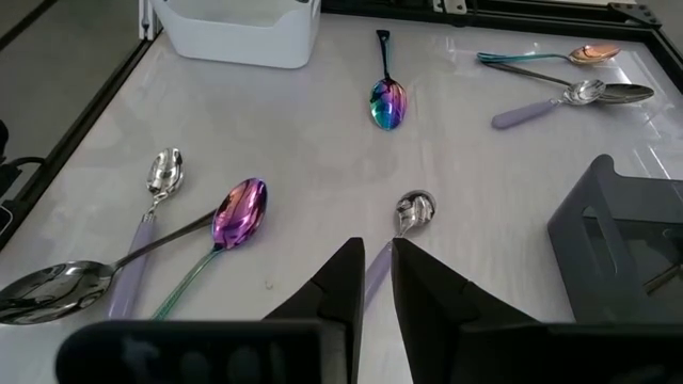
If you subtract the horizontal image position of the small silver spoon at [161, 175] from that of the lilac handle at [378, 273], measured from the left edge, is the result positive? Answer in JSON.
Answer:
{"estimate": "yes"}
Seen from the camera, which direction should I sweep my arm to get from the small silver spoon at [161, 175] over to the dark handle at [383, 48]: left or right? Answer in JSON.
Answer:
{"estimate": "right"}
